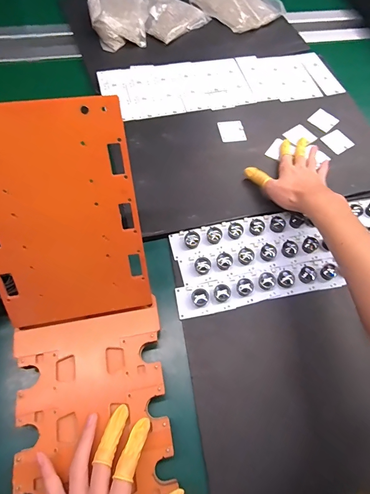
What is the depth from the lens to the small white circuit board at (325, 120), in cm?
59.9
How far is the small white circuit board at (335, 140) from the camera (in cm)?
58.0
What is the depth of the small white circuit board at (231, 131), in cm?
56.9
